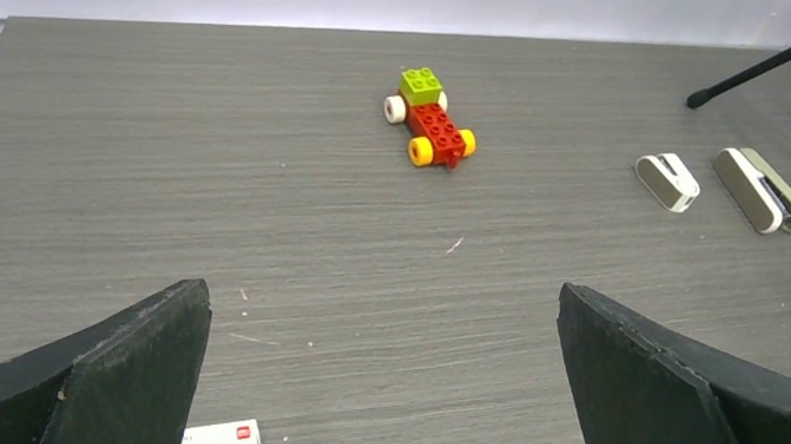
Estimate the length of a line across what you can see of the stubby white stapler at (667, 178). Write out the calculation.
Real size ≈ 6.5 cm
Endpoints: (647, 154), (689, 204)
Size in pixels = √((689 - 647)² + (204 - 154)²) = 65 px
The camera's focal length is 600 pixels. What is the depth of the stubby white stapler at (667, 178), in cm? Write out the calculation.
Distance from the camera = focal length · real size / size in pixels = 600 · 6.5 / 65 = 60.0 cm
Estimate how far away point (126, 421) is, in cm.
10.3
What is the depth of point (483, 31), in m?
0.775
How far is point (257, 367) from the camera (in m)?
0.429
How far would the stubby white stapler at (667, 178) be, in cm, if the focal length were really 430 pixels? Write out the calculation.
Distance from the camera = focal length · real size / size in pixels = 430 · 6.5 / 65 = 43.0 cm
